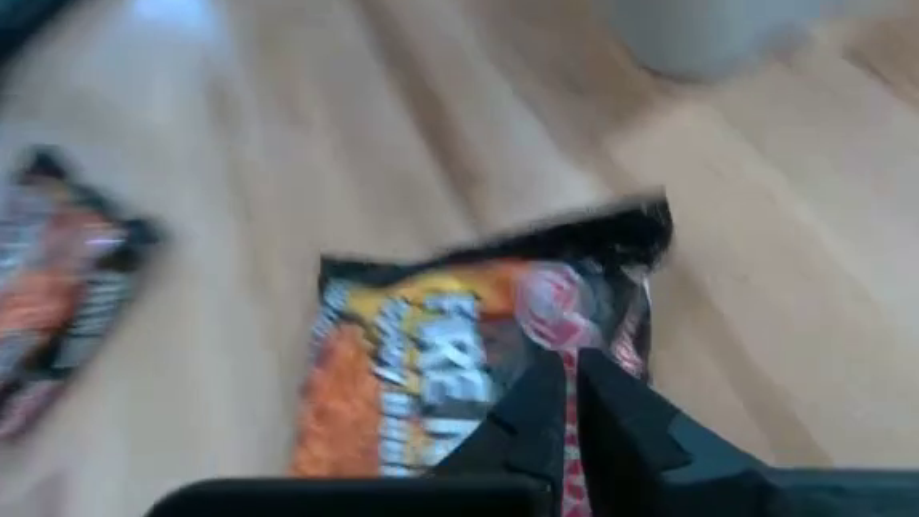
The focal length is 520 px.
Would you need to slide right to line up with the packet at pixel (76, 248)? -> No
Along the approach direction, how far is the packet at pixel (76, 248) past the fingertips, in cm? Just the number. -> 13.6
